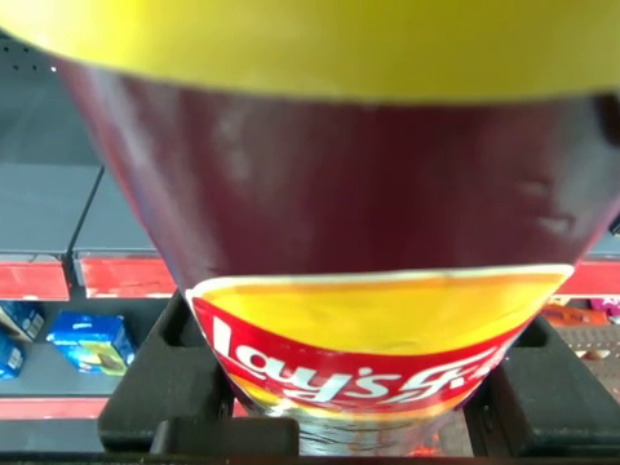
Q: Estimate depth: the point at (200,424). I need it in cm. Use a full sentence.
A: The point at (200,424) is at a depth of 7.0 centimetres.
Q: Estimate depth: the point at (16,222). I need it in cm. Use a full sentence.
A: The point at (16,222) is at a depth of 40.2 centimetres.
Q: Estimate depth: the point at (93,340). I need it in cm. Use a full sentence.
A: The point at (93,340) is at a depth of 59.9 centimetres.
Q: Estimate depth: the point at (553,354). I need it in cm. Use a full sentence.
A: The point at (553,354) is at a depth of 8.2 centimetres.
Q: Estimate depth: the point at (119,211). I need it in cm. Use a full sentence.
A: The point at (119,211) is at a depth of 41.4 centimetres.
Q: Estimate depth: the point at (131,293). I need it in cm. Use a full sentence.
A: The point at (131,293) is at a depth of 37.7 centimetres.
